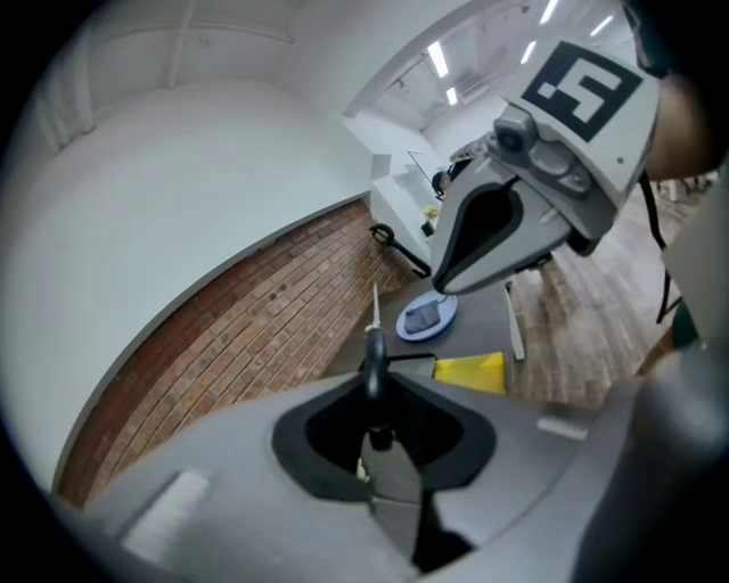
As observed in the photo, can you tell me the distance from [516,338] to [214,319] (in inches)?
59.84

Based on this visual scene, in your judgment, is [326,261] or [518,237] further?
[326,261]

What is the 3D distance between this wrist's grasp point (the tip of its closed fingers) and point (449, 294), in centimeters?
7.6

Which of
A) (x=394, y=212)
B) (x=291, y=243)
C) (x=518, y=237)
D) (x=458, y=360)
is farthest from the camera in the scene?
(x=394, y=212)

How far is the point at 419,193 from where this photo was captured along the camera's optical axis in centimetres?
220.4

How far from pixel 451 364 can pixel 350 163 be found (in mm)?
1596

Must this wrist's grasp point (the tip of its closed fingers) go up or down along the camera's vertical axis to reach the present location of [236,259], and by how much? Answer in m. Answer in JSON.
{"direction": "up", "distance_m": 0.184}

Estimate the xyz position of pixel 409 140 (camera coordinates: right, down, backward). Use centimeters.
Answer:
(77.5, -299.9, -279.8)

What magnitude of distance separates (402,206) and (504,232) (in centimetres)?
158.8

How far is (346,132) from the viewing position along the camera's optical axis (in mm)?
1102

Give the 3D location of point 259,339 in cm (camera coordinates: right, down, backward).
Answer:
(-51.1, 23.4, -69.0)

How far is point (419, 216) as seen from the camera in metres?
1.63

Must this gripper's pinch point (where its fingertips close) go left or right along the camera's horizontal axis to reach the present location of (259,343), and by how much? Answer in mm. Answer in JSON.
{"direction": "left", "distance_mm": 518}

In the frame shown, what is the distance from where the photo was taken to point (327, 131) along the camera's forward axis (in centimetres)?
116.8

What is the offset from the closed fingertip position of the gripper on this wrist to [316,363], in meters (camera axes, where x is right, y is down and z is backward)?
(-0.292, 0.335, -0.716)

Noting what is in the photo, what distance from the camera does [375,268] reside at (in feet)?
4.30

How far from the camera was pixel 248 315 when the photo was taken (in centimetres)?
69.0

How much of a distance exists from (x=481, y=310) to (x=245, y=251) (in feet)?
3.08

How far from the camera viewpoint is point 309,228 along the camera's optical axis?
1.03m

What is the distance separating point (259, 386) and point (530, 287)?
199.1 cm

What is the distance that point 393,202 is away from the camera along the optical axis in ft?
4.64

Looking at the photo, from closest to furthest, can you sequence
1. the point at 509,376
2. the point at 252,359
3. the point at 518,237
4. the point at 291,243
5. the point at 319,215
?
the point at 518,237 < the point at 509,376 < the point at 252,359 < the point at 291,243 < the point at 319,215

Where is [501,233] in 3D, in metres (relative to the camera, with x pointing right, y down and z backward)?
(0.087, -0.037, -0.096)

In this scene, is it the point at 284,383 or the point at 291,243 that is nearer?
the point at 284,383

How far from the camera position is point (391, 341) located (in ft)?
2.22

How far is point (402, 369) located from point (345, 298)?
0.69 meters

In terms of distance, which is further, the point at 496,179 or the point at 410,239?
the point at 410,239
